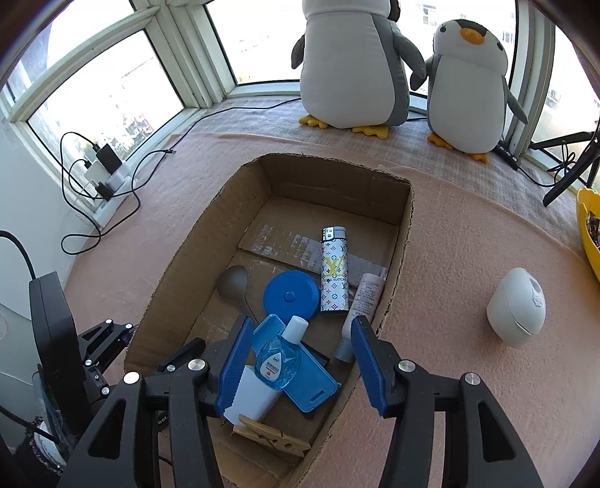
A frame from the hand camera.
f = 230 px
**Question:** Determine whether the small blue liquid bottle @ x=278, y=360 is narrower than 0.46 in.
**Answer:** no

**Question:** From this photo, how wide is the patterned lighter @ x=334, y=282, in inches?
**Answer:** Roughly 0.9 in.

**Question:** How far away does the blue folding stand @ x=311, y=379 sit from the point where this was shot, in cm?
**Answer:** It's roughly 15.4 cm from the lens.

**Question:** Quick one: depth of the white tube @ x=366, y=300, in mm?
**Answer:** About 171 mm from the camera.

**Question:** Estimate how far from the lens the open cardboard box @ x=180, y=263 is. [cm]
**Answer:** That's 18.7 cm.

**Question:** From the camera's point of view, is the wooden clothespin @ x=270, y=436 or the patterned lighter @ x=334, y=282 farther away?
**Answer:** The patterned lighter is the farther one.

